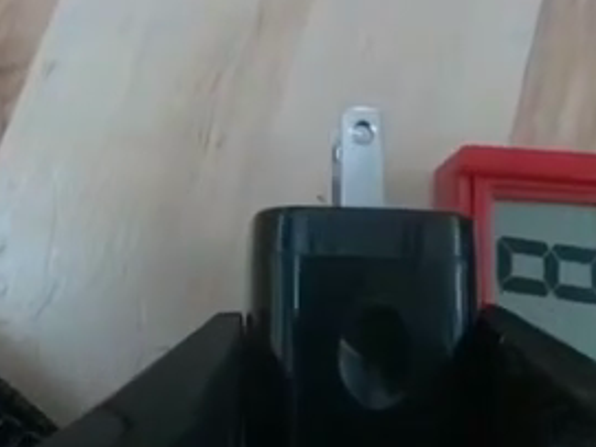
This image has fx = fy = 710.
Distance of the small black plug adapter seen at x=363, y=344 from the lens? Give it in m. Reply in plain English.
The distance from the camera to the small black plug adapter seen at x=363, y=344 is 0.094 m.
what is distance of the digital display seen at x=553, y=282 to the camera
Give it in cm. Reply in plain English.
The z-distance from the camera to the digital display seen at x=553, y=282 is 11.6 cm.
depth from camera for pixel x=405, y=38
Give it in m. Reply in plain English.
In this image, the depth of pixel x=405, y=38 is roughly 0.136 m.
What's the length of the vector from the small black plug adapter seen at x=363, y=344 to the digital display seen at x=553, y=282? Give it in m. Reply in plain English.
The direct distance between the small black plug adapter seen at x=363, y=344 and the digital display seen at x=553, y=282 works out to 0.040 m.
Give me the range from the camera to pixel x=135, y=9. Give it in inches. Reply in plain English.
The distance between the lens and pixel x=135, y=9 is 5.1 in.
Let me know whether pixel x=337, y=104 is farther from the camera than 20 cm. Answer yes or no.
No.
